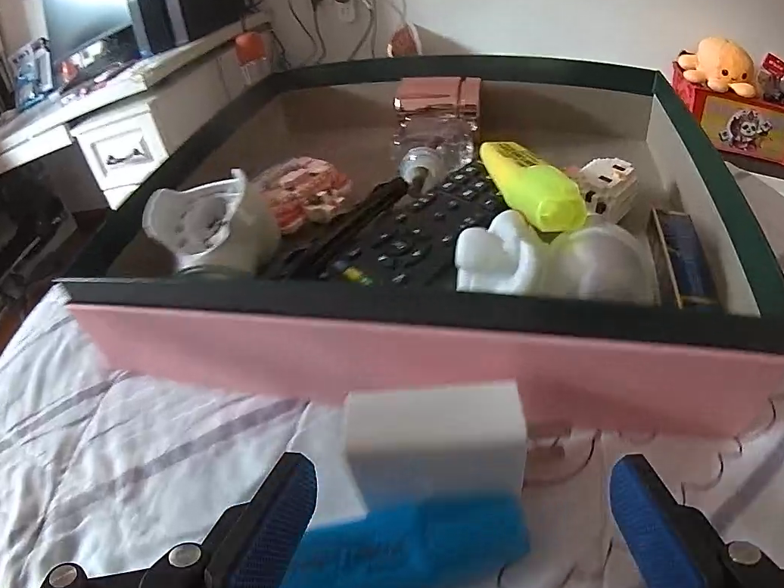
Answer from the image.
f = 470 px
Q: Which side edge of the image is the yellow plush toy close to, right or left?
A: Right
Q: From the point of view of a person staring straight into this camera, is the yellow plush toy toward their left or right?
A: Left
Q: With a gradient filter shading the upper part of the frame, which of the white charger block located at x=416, y=445 or the yellow plush toy receives heavier shading?
A: The yellow plush toy
Q: Scanning upward from the bottom edge of the image, which of the yellow plush toy or the white charger block located at x=416, y=445 do you hit first?
A: The white charger block
Q: Does the yellow plush toy fail to be farther from the camera than the white charger block located at x=416, y=445?
A: No
